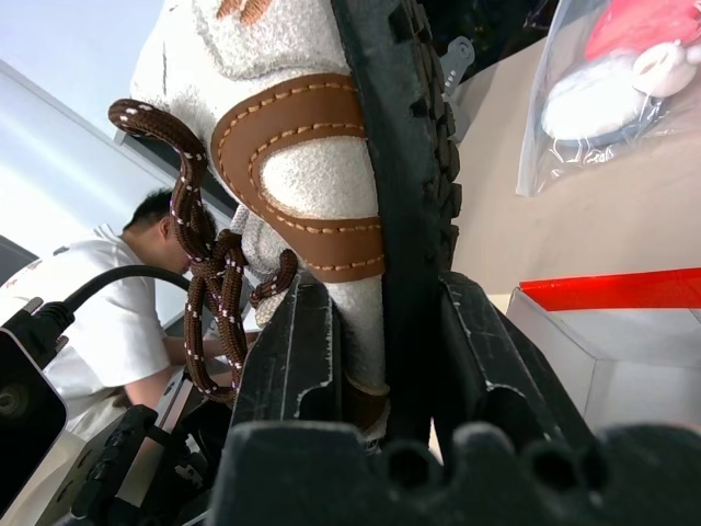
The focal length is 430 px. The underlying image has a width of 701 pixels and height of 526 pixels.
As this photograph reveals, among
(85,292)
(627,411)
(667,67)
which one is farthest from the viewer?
(667,67)

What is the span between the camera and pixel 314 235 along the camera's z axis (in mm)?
69

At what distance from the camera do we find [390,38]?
0.068 meters

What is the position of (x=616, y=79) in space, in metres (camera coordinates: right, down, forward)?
(0.201, -0.137, 0.324)

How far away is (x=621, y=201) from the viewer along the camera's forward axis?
12.35 inches

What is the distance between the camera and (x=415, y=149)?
0.236 feet

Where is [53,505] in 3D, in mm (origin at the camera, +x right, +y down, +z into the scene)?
(-89, 74, 129)

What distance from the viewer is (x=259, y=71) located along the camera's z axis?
6.6cm

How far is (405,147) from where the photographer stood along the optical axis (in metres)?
0.071

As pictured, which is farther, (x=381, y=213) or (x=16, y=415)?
(x=16, y=415)

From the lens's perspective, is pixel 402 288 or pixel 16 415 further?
pixel 16 415

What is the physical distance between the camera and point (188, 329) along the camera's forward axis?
0.103 m

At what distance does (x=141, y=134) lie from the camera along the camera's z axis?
3.07 inches

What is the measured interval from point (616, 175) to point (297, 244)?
34.2 cm

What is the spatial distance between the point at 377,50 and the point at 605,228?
304mm

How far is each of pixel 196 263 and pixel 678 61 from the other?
0.353 m
